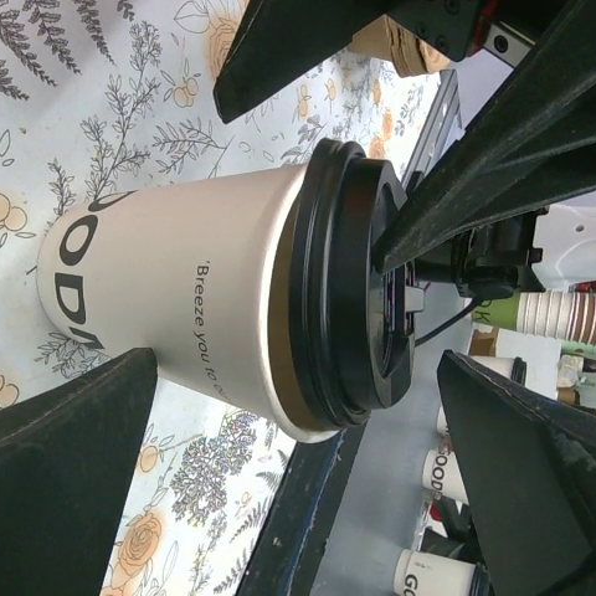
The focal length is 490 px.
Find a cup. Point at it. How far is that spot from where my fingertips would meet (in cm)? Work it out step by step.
Where the fingertips would meet: at (297, 361), depth ≈ 14.9 cm
Cup: at (241, 276), depth ≈ 11.9 cm
Forward = object depth - fingertip depth = 11.9 - 14.9 = -3.0 cm
Right of the fingertips ≈ -1.3 cm
Down from the fingertips ≈ -2.4 cm
Distance = sqrt(forward^2 + right^2 + down^2) = sqrt((-3.0)^2 + (-1.3)^2 + (-2.4)^2) = 4.1 cm
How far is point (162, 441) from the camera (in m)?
0.245
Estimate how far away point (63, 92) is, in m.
0.180
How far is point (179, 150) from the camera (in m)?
0.235
